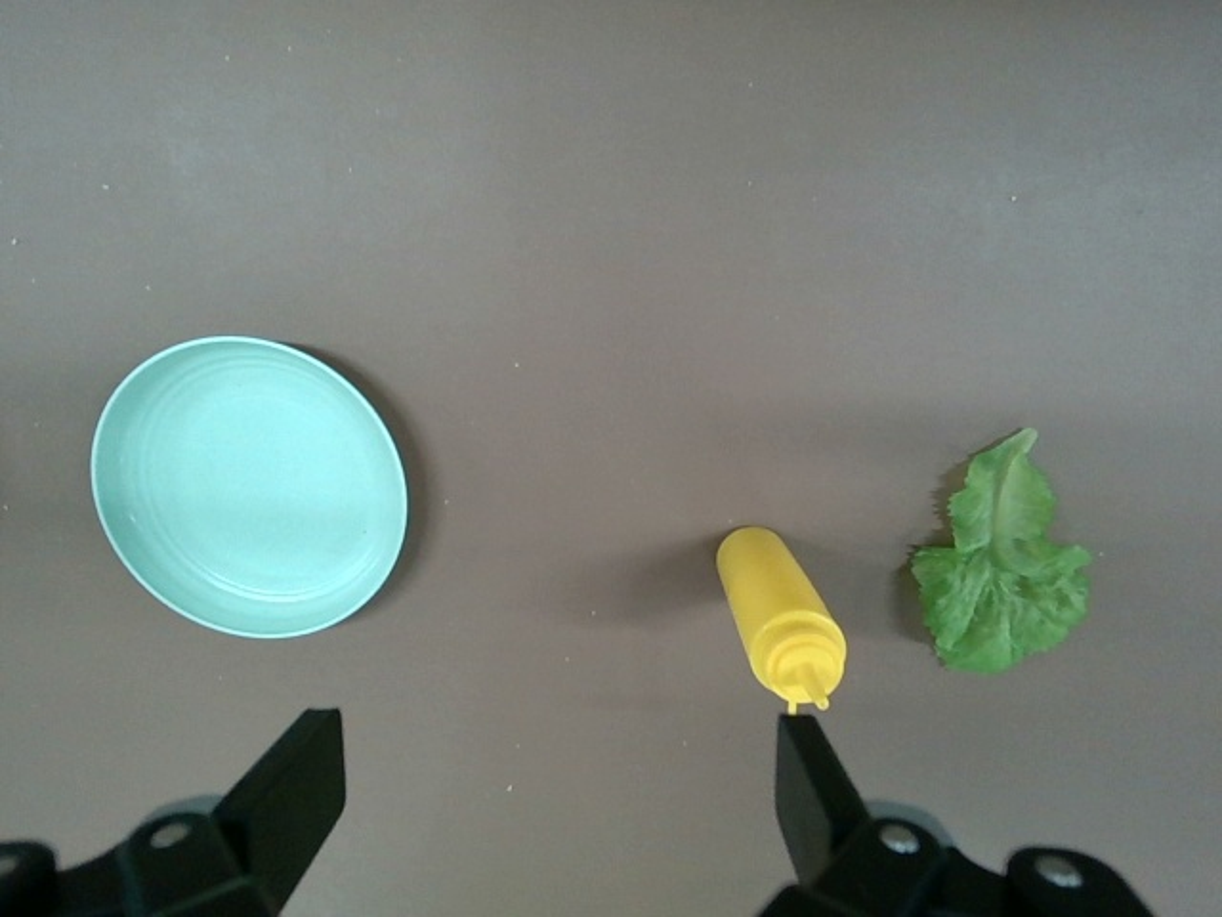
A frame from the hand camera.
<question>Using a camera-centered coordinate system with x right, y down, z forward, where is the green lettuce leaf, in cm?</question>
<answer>25.9, 8.8, 49.1</answer>
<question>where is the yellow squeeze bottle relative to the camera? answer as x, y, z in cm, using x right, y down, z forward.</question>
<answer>8.6, 8.7, 35.2</answer>
